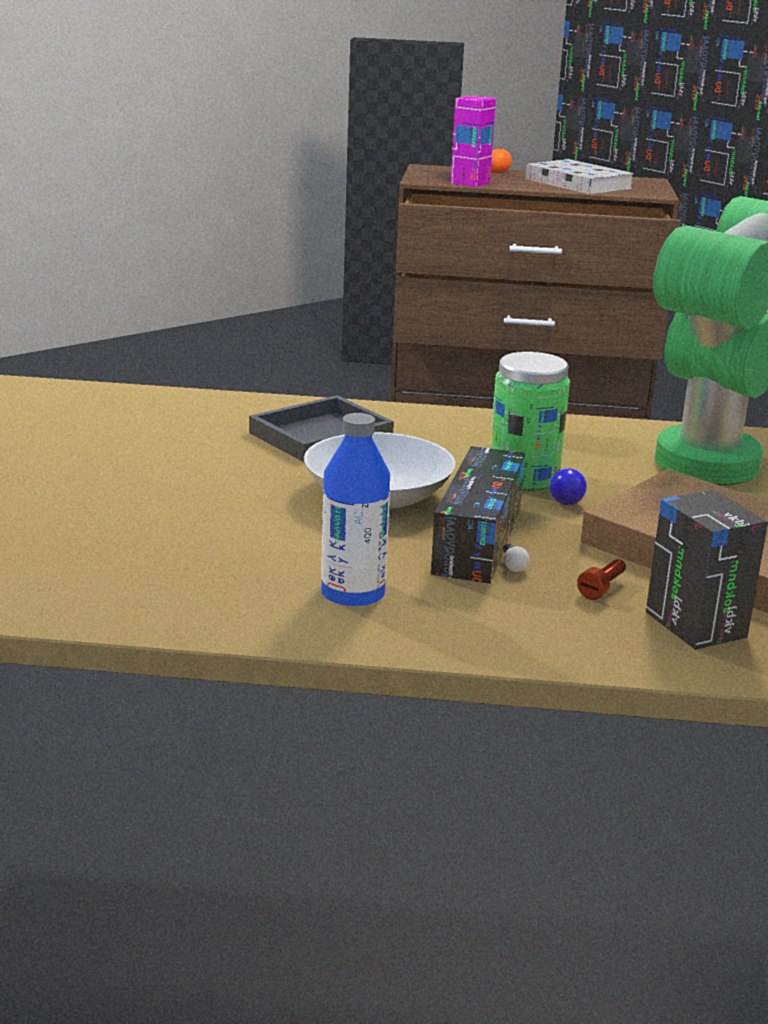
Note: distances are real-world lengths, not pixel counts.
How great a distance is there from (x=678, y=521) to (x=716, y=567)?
57 millimetres

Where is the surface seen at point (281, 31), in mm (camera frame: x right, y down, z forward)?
(-364, -1708, 4648)

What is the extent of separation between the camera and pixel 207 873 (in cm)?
208.5

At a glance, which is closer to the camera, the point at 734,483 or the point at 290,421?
the point at 734,483

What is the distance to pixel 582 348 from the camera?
2.977 meters

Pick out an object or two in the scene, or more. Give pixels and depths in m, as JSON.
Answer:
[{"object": "bolt", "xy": [599, 579], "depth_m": 1.294}, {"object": "tray", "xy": [309, 424], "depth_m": 1.719}]

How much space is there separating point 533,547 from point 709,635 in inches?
9.79

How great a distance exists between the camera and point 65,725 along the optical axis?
2.445m

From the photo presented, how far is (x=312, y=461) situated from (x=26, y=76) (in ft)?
10.139

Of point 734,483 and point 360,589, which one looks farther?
point 734,483

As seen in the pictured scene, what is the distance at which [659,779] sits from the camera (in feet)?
7.754

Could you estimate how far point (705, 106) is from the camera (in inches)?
199.38

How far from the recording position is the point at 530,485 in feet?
5.063

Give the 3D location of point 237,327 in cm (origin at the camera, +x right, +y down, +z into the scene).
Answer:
(-53.9, -67.9, 481.5)

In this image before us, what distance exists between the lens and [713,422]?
1.585 metres

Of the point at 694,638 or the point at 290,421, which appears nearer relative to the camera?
the point at 694,638

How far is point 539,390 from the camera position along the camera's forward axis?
1494 millimetres

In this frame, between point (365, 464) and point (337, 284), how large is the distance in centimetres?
407.7
